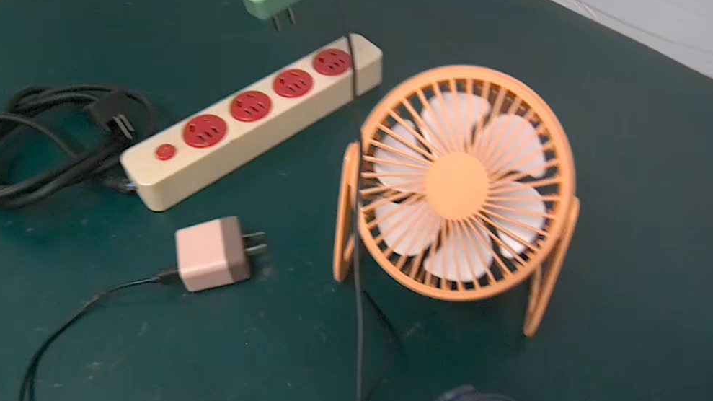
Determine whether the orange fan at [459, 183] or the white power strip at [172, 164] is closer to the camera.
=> the orange fan
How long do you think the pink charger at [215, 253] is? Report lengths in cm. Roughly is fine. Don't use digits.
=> seven centimetres
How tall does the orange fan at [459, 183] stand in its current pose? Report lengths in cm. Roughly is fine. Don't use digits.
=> twelve centimetres
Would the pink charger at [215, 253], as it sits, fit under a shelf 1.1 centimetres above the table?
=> no
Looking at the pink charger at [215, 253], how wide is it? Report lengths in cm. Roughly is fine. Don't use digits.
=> five centimetres
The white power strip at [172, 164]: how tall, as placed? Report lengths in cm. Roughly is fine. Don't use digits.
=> three centimetres
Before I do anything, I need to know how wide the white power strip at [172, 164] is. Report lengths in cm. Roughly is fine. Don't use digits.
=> five centimetres
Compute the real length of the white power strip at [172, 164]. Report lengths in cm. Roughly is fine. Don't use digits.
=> twenty-six centimetres
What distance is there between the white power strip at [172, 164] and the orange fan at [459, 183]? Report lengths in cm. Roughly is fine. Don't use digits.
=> twenty-three centimetres
